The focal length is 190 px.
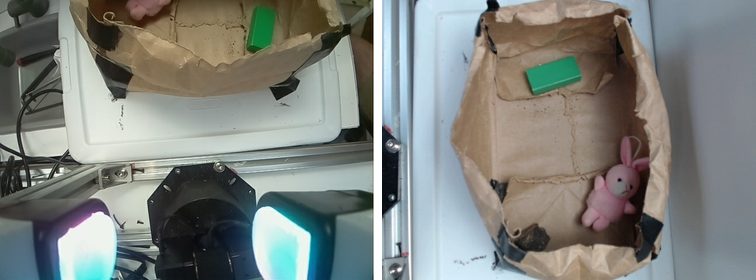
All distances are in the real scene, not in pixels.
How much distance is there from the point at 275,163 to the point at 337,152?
100 millimetres

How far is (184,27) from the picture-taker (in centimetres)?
28.6

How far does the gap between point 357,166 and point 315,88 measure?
5.47 inches

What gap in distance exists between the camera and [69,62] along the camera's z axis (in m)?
0.286

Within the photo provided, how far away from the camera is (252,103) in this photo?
281mm

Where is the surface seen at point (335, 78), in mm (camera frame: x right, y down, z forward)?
(245, -99, 278)

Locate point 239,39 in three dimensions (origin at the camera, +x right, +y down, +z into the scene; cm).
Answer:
(9.4, -15.6, 28.5)

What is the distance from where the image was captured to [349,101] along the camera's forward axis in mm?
276

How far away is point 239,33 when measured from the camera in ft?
0.935

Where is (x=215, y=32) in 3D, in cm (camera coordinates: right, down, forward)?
(5.7, -16.6, 28.6)

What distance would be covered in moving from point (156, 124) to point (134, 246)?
18.2cm

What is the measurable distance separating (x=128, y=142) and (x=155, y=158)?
4.5 cm

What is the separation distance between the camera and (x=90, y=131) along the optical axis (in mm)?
286

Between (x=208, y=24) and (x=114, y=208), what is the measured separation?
12.29 inches

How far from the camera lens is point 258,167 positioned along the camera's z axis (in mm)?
278

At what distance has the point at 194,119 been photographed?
28.3 cm

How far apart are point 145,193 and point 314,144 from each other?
261mm

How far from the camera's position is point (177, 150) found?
282mm
